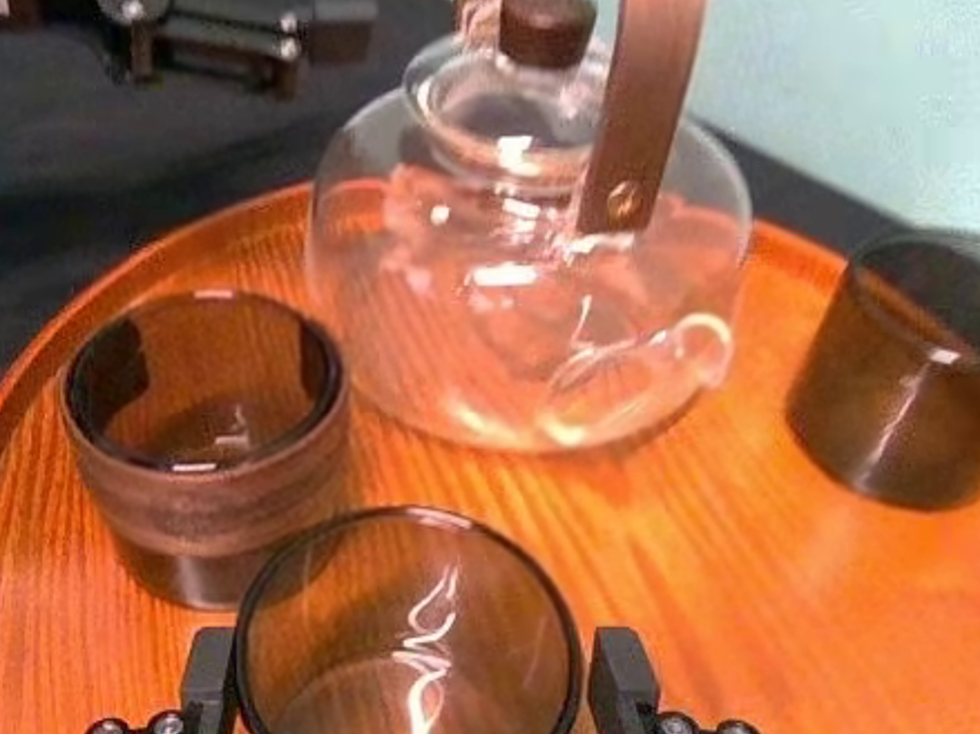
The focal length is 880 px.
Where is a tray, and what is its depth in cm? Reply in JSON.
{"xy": [907, 654], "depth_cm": 22.8}
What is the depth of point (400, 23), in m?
0.551
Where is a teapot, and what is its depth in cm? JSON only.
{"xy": [530, 233], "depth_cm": 23.5}
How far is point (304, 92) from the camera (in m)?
0.474
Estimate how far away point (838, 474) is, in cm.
26.9
